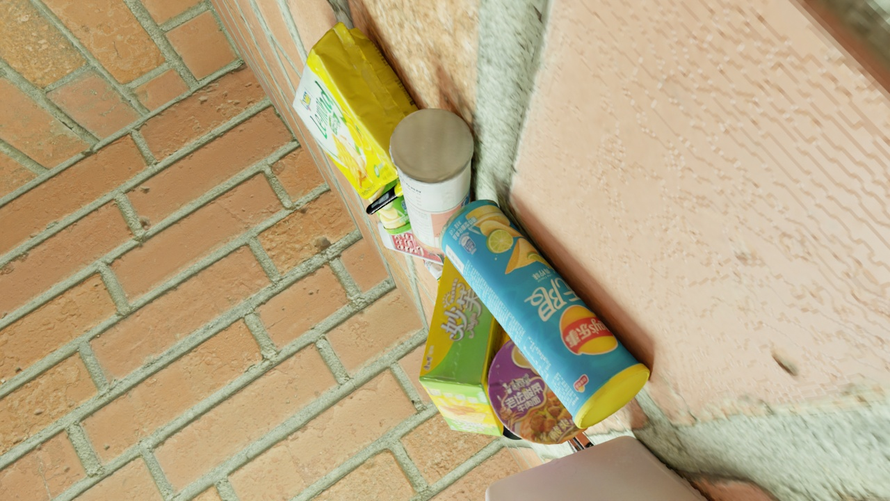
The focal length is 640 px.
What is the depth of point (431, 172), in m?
0.606
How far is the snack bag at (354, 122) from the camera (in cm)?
73.9
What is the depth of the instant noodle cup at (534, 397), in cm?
66.9
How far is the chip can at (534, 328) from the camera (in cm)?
55.0
